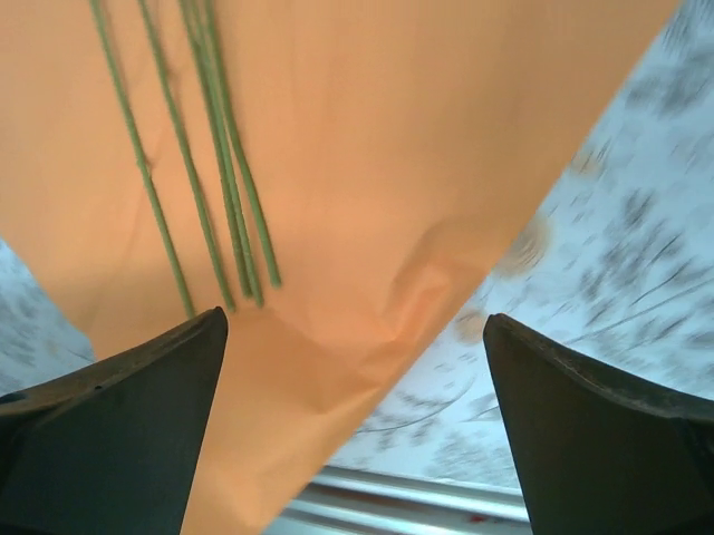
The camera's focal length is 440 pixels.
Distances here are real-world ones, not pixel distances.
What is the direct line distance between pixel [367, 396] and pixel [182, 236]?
19.3 centimetres
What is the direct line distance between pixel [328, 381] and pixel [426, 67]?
19.8 centimetres
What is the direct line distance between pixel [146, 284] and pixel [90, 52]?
19.9 centimetres
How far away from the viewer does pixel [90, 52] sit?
36.2 centimetres
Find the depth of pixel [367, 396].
27.2 centimetres
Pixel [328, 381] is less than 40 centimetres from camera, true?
yep
